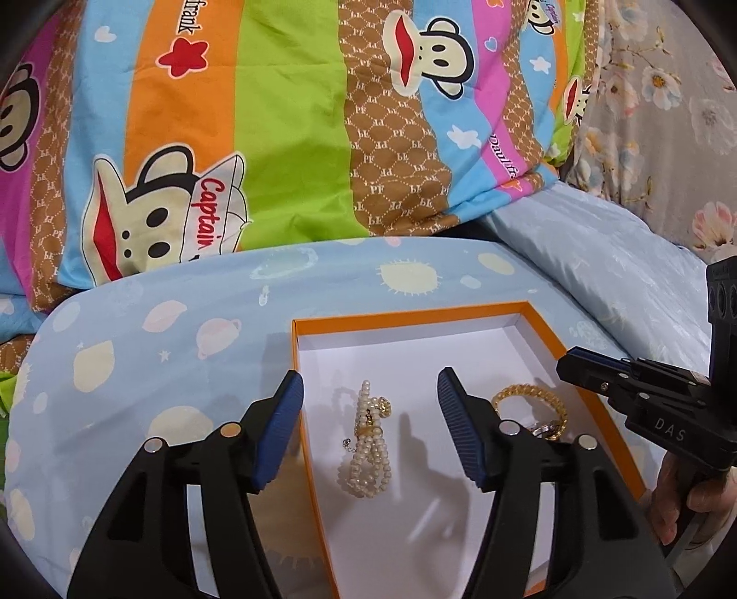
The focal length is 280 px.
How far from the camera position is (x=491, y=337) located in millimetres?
235

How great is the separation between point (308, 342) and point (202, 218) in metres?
0.204

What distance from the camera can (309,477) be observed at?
0.113 meters

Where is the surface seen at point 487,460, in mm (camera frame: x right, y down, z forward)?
(33, 44, 64)

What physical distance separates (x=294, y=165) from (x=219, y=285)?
0.549ft

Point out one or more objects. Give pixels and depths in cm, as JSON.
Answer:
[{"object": "small gold clasp", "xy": [385, 407], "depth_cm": 17.0}, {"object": "white floor", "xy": [430, 399], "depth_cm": 18.2}]

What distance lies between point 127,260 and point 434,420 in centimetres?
32.9

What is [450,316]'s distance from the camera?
0.217 m

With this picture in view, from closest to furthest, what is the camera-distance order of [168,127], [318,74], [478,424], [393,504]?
[478,424] → [393,504] → [168,127] → [318,74]

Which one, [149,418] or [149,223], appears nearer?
[149,418]

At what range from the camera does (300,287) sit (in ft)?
0.823

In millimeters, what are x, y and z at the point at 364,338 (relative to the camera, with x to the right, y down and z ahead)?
(-3, 29, 206)

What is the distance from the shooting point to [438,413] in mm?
174

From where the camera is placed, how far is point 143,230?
22.6 cm

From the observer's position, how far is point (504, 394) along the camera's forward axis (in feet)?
0.615

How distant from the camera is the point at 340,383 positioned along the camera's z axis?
18.4 centimetres

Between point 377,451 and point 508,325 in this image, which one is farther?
point 508,325

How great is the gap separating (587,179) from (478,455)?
1.214 m
